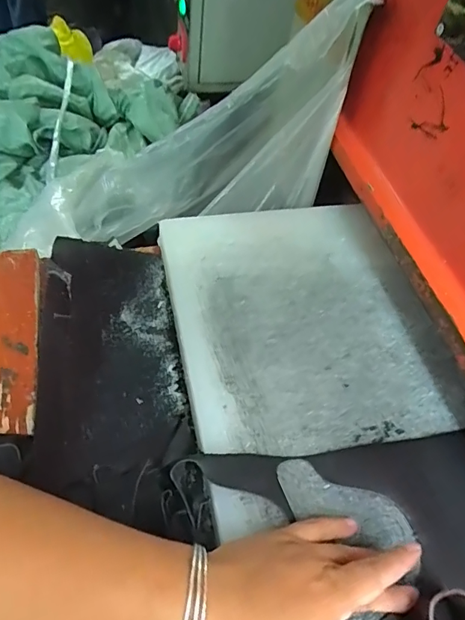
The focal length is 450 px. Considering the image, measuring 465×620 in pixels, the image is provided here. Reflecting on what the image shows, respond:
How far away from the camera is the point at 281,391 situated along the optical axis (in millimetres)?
408

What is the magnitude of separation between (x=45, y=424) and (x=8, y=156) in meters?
0.678

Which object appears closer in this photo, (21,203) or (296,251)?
(296,251)

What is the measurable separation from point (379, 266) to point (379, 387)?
144 mm

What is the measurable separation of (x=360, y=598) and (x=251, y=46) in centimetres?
104.0

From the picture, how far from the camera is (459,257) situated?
1.303 feet

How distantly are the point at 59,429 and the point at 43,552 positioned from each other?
13.6 centimetres

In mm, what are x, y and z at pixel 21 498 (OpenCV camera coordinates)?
(-129, 115, 276)

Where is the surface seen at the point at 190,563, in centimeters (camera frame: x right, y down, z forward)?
(-2.6, 15.5, 27.8)

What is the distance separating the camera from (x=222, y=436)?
1.228 feet

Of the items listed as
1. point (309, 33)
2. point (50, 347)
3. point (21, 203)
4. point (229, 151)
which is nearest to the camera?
point (50, 347)

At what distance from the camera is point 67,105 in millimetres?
935

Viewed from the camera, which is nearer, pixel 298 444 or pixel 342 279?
pixel 298 444

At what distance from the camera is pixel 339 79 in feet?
1.562

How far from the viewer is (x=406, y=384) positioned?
427 mm

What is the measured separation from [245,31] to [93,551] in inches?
39.11

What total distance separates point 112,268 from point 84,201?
0.914 ft

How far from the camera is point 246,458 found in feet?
1.212

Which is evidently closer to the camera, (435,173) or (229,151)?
(435,173)

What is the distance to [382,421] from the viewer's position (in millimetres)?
403

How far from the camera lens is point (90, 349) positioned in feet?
1.446

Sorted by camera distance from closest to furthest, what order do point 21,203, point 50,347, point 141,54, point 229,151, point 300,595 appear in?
point 300,595
point 50,347
point 229,151
point 21,203
point 141,54

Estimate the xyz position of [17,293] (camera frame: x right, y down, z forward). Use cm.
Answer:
(-21.8, -1.6, 45.6)
